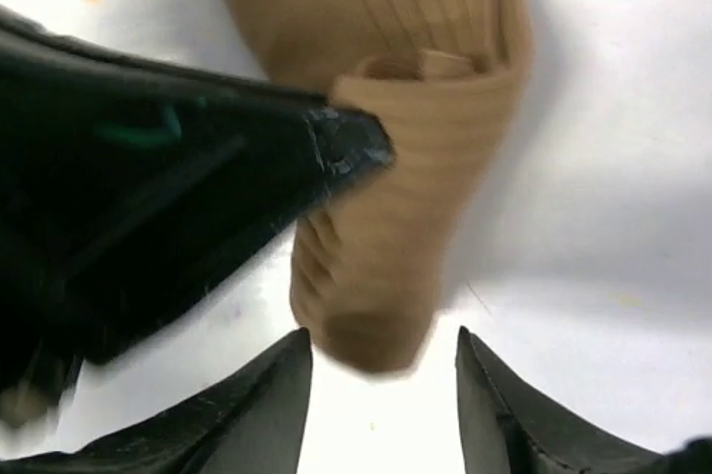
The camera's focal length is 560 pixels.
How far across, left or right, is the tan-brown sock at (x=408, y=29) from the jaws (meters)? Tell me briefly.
Looks like 0.006 meters right.

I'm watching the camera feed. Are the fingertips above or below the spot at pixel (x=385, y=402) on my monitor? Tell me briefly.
The fingertips appear above the spot at pixel (x=385, y=402) in the camera image.

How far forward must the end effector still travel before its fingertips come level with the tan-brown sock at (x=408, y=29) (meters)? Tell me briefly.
Around 0.076 meters to go.

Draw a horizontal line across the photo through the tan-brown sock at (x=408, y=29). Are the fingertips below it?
Yes.

